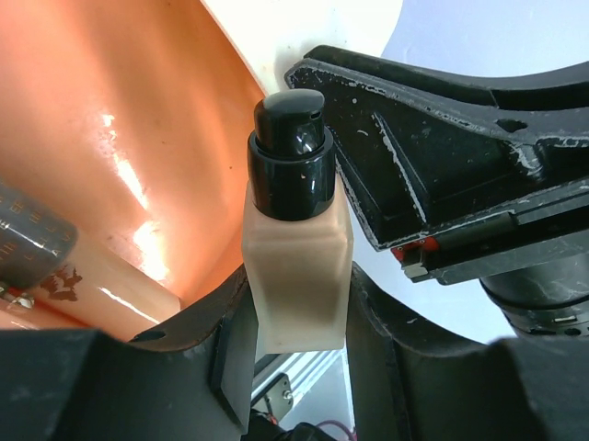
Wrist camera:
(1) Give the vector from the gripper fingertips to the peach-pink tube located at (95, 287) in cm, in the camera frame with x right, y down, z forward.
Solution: (-8.1, 0.7, -0.9)
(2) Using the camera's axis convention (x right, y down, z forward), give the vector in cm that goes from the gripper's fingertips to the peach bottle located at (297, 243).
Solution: (-0.1, -1.3, -4.9)
